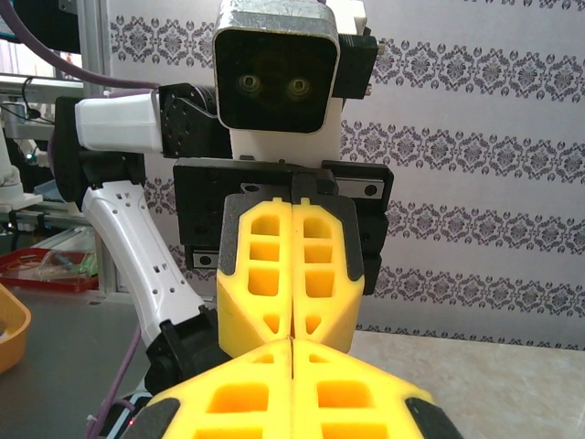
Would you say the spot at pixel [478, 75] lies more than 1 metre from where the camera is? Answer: No
